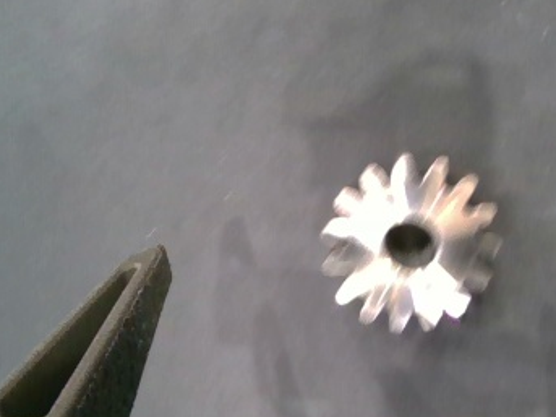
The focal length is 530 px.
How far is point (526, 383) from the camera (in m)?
0.192
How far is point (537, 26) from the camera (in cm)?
15.7
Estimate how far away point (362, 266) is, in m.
0.153
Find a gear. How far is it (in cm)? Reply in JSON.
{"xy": [404, 236], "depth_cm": 15.7}
